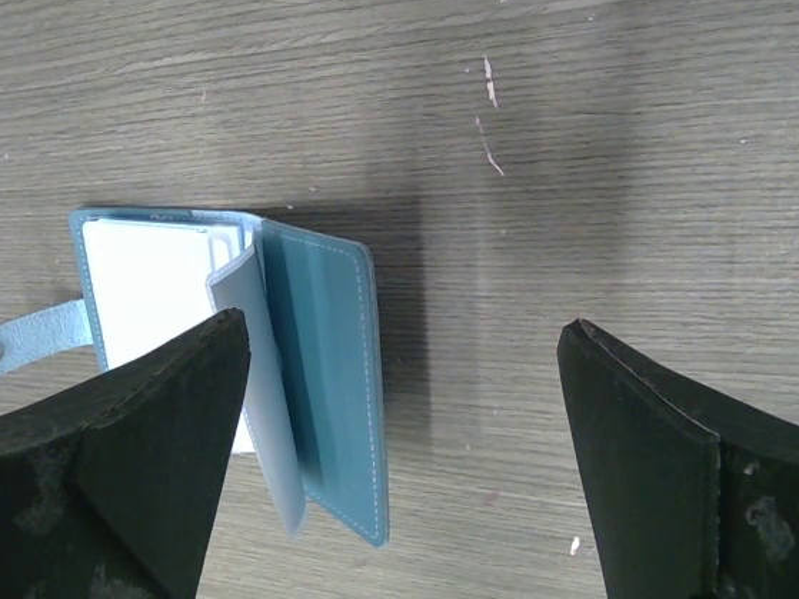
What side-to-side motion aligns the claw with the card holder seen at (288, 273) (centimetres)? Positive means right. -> -3.7
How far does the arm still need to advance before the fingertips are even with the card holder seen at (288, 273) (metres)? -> 0.038
